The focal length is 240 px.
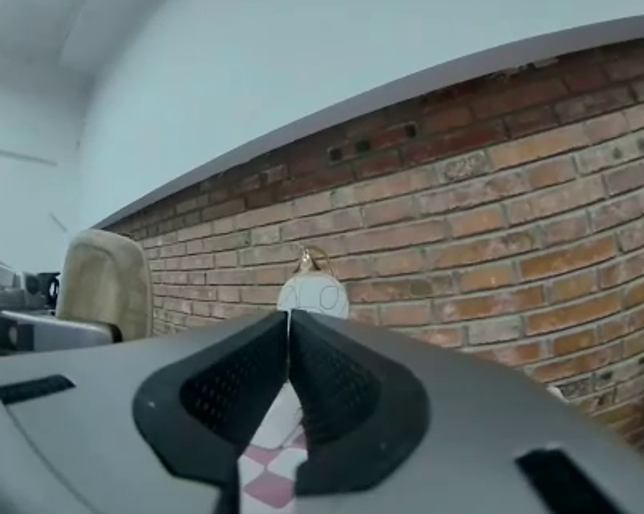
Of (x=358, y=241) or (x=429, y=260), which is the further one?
(x=358, y=241)

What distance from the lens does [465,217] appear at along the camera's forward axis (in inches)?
18.67

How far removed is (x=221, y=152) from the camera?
0.582 meters

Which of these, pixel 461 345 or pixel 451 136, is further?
pixel 461 345

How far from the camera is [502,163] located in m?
0.423

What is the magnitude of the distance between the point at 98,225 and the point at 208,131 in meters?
1.297

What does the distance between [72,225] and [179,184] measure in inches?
71.90

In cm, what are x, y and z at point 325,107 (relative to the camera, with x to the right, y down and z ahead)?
(1.2, -30.7, 43.5)

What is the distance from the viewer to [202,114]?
0.614 m

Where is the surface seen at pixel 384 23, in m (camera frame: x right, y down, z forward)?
(0.148, -0.471, 0.346)

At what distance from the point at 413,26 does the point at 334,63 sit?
183 millimetres

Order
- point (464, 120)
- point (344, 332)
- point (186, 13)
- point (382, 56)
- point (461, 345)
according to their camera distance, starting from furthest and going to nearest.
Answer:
point (186, 13) → point (461, 345) → point (464, 120) → point (382, 56) → point (344, 332)

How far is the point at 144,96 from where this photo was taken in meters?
0.815

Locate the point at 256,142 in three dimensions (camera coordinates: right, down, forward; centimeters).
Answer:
(-16.8, -29.0, 55.3)

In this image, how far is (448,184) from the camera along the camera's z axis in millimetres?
480

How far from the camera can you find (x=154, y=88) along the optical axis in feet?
2.530

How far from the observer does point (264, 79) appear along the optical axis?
0.492 m

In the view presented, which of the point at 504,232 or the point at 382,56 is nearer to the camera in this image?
the point at 382,56

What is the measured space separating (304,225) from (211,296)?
18.44 inches

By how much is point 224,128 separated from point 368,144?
15.79 inches

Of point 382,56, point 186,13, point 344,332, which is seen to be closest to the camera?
point 344,332

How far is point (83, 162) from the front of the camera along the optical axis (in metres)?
1.402

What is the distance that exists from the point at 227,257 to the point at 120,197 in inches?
29.43
